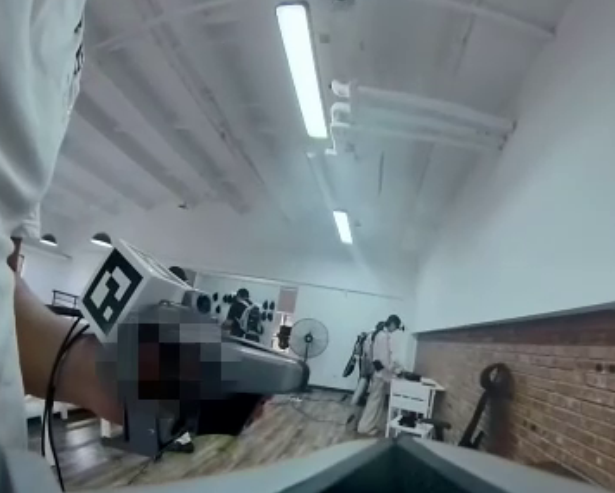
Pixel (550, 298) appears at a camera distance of 31 inches.
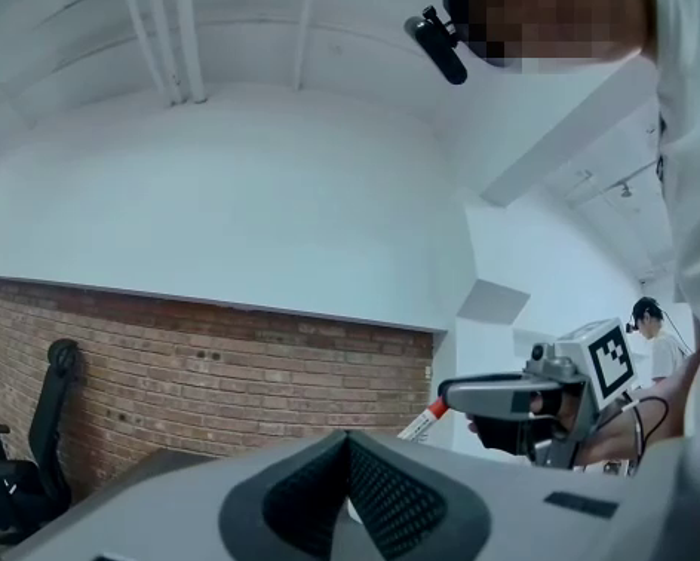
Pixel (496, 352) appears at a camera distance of 38 inches.
